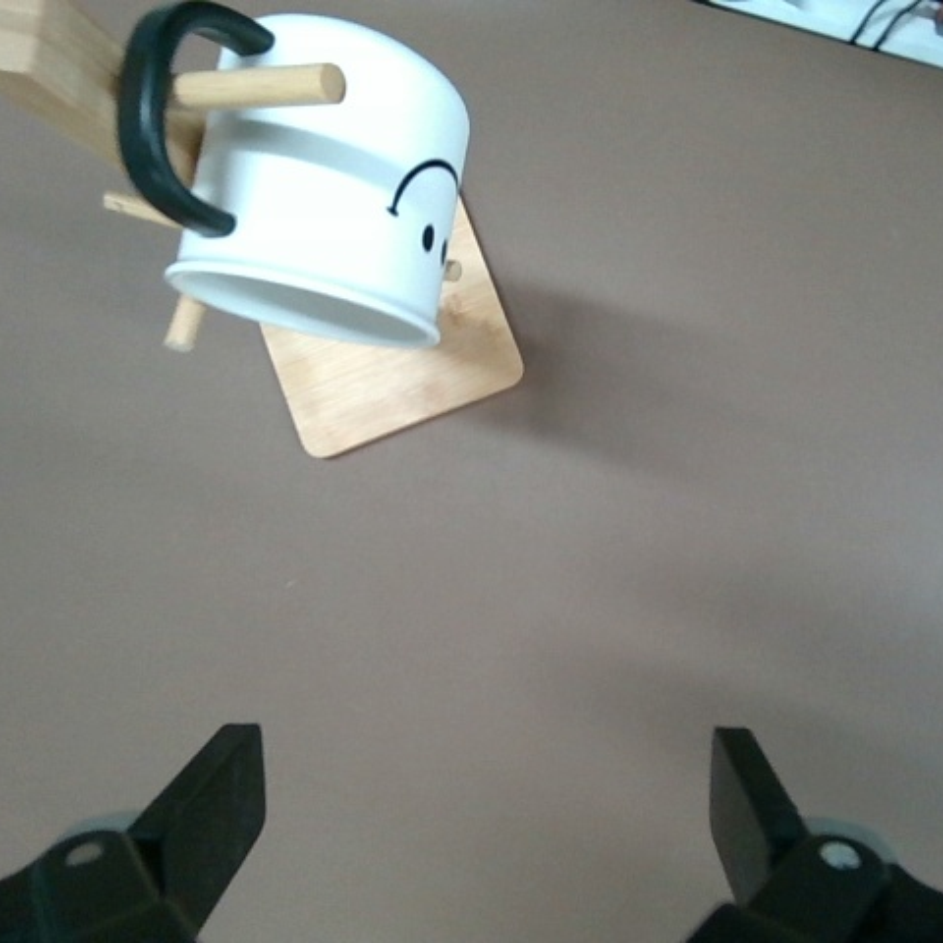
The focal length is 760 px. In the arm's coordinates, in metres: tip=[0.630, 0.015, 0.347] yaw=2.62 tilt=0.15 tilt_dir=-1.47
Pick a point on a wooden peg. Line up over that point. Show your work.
Wooden peg: pixel (185, 323)
Going straight down, the gripper lands at: (566, 588)
Gap right in the picture ~ -0.133 m
Gap up in the picture ~ 0.129 m
Picture right, in the arm's axes = (cos(yaw), sin(yaw)) = (cos(2.62), sin(2.62)) = (-0.867, 0.498)
Picture up, in the arm's axes = (-sin(yaw), cos(yaw)) = (-0.498, -0.867)
Move = gap right * picture right + gap up * picture up = -0.133 * (-0.867, 0.498) + 0.129 * (-0.498, -0.867) = (0.051, -0.178) m
New position = tip + move = (0.630, 0.015) + (0.051, -0.178) = (0.681, -0.163) m
Length of the move = sqrt(0.051**2 + (-0.178)**2) = 0.185 m
Lined up before the move (within 0.02 m)? 0.185 >= 0.02, so no
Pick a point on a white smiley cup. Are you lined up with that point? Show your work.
White smiley cup: pixel (317, 211)
Going straight down, the gripper lands at: (566, 588)
Gap right in the picture ~ -0.058 m
Gap up in the picture ~ 0.147 m
Picture right, in the arm's axes = (cos(yaw), sin(yaw)) = (cos(2.62), sin(2.62)) = (-0.867, 0.498)
Picture up, in the arm's axes = (-sin(yaw), cos(yaw)) = (-0.498, -0.867)
Move = gap right * picture right + gap up * picture up = -0.058 * (-0.867, 0.498) + 0.147 * (-0.498, -0.867) = (-0.023, -0.156) m
New position = tip + move = (0.630, 0.015) + (-0.023, -0.156) = (0.607, -0.141) m
Length of the move = sqrt((-0.023)**2 + (-0.156)**2) = 0.158 m
Lined up (within 0.02 m)? 0.158 >= 0.02, so no
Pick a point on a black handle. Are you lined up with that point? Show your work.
Black handle: pixel (160, 34)
Going straight down, the gripper lands at: (566, 588)
Gap right in the picture ~ -0.090 m
Gap up in the picture ~ 0.185 m
Picture right, in the arm's axes = (cos(yaw), sin(yaw)) = (cos(2.62), sin(2.62)) = (-0.867, 0.498)
Picture up, in the arm's axes = (-sin(yaw), cos(yaw)) = (-0.498, -0.867)
Move = gap right * picture right + gap up * picture up = -0.090 * (-0.867, 0.498) + 0.185 * (-0.498, -0.867) = (-0.014, -0.205) m
New position = tip + move = (0.630, 0.015) + (-0.014, -0.205) = (0.616, -0.190) m
Length of the move = sqrt((-0.014)**2 + (-0.205)**2) = 0.205 m
Lined up (within 0.02 m)? 0.205 >= 0.02, so no
